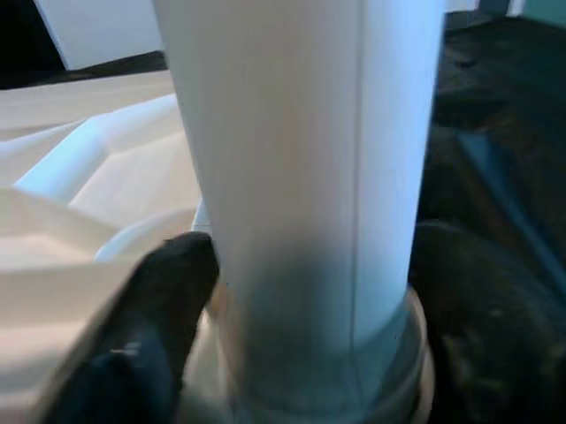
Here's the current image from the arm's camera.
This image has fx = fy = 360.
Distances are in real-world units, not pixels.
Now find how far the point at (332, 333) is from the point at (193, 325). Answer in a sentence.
The real-world distance between the point at (193, 325) and the point at (332, 333) is approximately 0.029 m.

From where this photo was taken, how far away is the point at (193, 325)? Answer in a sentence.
The point at (193, 325) sits 0.071 m from the camera.

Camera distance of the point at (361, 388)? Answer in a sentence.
The distance between the lens and the point at (361, 388) is 0.064 m.

